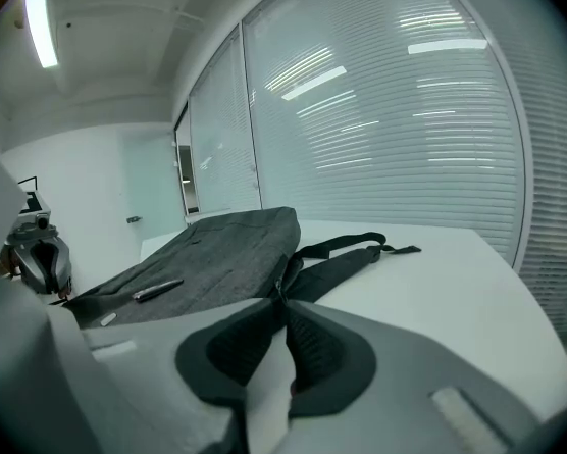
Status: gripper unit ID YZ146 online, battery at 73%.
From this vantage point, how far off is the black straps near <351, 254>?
Looks like 23.4 centimeters.
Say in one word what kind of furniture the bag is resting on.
Table
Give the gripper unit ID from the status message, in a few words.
YZ146
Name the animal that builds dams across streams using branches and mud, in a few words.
The beaver
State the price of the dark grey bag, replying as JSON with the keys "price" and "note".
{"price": null, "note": "The price can't be told from the photo."}
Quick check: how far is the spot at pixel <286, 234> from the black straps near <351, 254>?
It's about 11.2 centimeters.
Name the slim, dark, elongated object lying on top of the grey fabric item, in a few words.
A pen
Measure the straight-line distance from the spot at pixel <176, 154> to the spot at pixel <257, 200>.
~224.5 centimeters
